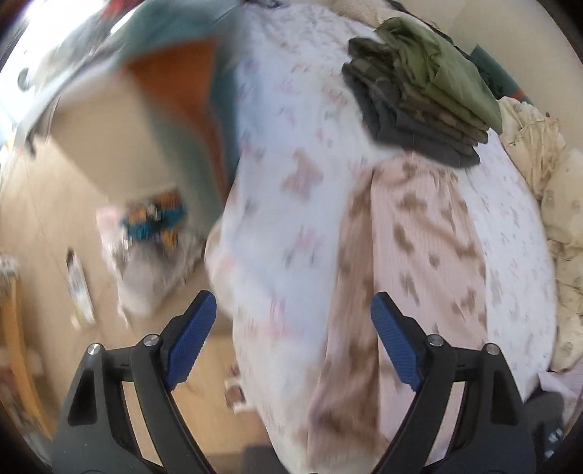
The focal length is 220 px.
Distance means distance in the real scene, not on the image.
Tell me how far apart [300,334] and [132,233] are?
551mm

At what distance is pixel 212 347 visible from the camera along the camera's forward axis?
1.765 ft

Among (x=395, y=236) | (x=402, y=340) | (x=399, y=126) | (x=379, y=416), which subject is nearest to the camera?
(x=402, y=340)

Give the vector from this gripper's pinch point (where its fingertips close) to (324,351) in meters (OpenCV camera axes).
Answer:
(0.032, 0.085, 0.075)

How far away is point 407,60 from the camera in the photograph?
0.241m

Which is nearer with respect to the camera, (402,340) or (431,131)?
(402,340)

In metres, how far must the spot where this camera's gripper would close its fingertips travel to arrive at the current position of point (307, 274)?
0.104

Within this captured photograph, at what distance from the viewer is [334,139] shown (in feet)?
0.959

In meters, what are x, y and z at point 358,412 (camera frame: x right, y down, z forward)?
(0.071, 0.190, 0.176)

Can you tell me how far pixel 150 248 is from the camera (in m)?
0.520

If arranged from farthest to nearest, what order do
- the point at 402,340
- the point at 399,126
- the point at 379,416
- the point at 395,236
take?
the point at 399,126
the point at 395,236
the point at 379,416
the point at 402,340

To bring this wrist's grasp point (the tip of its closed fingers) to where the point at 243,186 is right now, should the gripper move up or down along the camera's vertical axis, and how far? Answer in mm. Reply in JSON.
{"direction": "up", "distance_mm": 85}

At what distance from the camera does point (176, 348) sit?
2.52 inches

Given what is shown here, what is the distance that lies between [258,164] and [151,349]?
0.697 feet

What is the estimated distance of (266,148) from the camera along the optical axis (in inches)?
9.60

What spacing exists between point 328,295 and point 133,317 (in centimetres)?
66.0

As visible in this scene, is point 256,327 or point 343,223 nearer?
point 256,327

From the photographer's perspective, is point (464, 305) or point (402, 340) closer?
point (402, 340)

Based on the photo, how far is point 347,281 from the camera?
0.241 m

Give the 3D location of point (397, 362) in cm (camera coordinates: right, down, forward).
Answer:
(4.0, 4.8, 6.8)

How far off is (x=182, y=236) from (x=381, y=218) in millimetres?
543

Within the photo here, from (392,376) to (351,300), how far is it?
10.3 centimetres

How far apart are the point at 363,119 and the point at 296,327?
0.328m

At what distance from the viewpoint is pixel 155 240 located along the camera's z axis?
52.7 cm

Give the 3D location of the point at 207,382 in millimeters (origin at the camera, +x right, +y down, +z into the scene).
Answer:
(-240, 421, 503)

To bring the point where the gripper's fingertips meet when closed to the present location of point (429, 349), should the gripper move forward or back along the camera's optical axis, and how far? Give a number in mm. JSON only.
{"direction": "back", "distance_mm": 71}

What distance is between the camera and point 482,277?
281 mm
